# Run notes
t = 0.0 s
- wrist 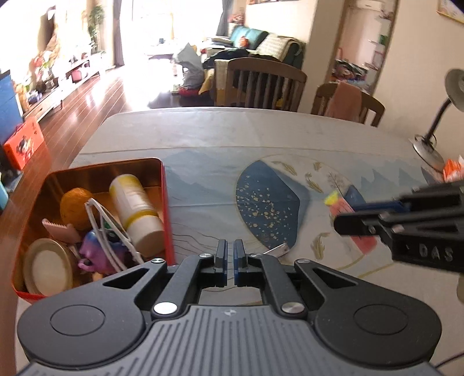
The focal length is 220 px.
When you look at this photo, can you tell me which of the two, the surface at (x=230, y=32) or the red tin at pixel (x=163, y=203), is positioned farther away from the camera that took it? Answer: It's the surface at (x=230, y=32).
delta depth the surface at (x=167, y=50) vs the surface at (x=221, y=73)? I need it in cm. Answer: Estimated 85.3 centimeters.
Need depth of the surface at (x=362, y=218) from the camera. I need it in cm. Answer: Roughly 13.7 centimeters from the viewpoint.
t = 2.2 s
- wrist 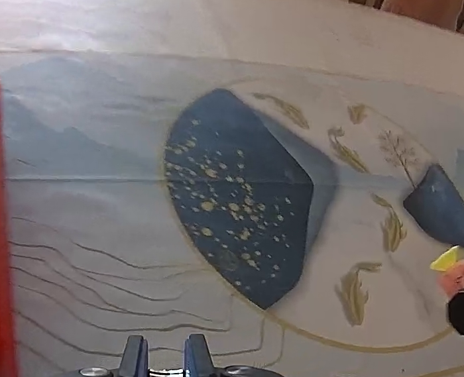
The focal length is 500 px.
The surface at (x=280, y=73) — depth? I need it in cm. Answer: Roughly 42.9 centimeters from the viewpoint.
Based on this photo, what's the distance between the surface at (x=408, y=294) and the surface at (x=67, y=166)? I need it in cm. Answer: Around 22.5 centimeters.
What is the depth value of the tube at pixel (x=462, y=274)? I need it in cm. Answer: 19.2 centimeters.
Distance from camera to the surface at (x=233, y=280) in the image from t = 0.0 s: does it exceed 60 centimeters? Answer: no
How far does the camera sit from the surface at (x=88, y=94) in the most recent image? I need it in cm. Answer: That's 34.1 centimeters.
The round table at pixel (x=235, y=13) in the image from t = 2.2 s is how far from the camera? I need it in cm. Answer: Close to 49.2 centimeters.
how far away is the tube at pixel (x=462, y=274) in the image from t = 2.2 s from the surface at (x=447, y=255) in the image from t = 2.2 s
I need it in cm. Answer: Best guess: 1.2 centimeters.
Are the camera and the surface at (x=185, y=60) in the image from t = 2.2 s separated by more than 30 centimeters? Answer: yes
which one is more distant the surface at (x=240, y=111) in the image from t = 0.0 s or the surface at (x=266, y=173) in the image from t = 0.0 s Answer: The surface at (x=240, y=111) in the image from t = 0.0 s is deeper.
